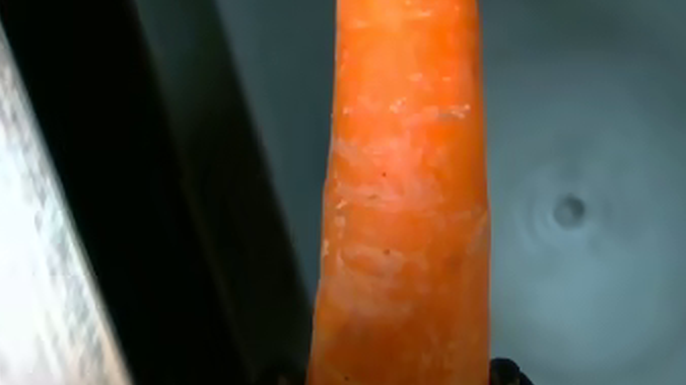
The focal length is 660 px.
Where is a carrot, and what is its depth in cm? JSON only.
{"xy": [400, 155], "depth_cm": 8.2}
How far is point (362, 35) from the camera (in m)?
0.084
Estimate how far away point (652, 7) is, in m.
0.150
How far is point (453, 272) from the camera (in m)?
0.082
